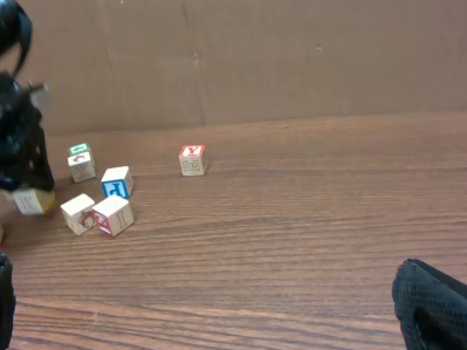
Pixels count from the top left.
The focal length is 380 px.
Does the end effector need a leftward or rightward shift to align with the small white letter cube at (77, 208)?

left

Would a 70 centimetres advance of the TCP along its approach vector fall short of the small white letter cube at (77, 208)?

no

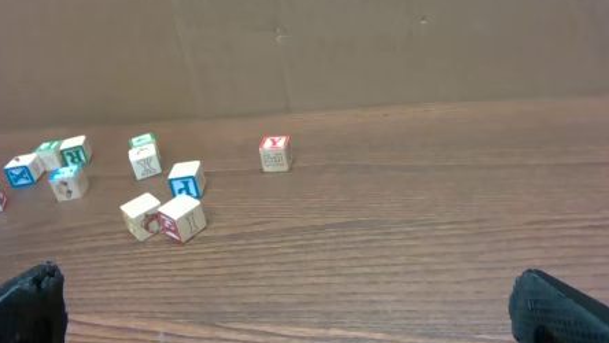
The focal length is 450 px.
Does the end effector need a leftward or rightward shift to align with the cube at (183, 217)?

left

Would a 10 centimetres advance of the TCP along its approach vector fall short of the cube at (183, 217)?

yes

